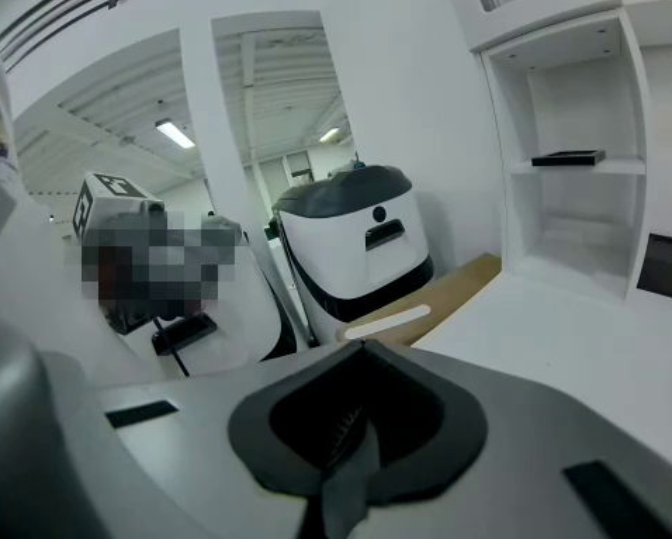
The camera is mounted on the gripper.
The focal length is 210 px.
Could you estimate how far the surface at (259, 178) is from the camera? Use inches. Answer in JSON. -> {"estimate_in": 130}
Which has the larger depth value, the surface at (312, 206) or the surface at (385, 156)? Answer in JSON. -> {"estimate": "surface at (385, 156)"}
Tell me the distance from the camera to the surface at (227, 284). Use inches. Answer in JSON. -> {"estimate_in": 21}
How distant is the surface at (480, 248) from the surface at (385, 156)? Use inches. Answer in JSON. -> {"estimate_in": 28}
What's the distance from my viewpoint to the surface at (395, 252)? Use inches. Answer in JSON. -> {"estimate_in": 29}
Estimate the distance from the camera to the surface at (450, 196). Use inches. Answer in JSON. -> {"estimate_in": 30}
